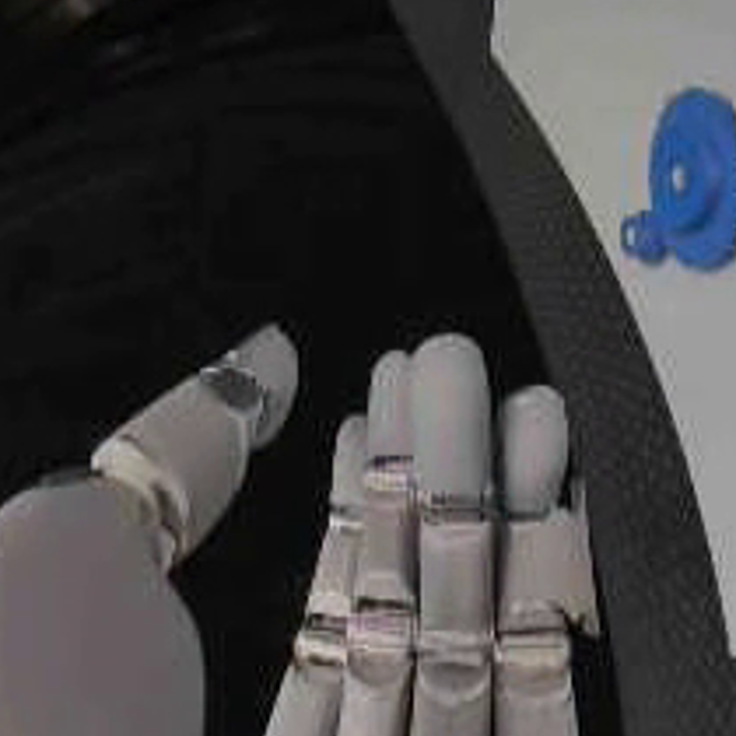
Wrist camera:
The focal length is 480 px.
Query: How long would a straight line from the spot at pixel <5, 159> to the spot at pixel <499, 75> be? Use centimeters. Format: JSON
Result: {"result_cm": 123}
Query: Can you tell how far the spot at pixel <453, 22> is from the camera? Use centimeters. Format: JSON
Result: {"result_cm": 46}
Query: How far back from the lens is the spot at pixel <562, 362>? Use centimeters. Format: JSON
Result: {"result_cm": 36}
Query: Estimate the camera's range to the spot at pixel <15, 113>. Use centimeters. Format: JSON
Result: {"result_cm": 108}
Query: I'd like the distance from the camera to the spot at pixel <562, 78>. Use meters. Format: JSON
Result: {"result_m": 0.29}
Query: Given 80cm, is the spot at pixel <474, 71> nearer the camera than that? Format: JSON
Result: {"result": true}
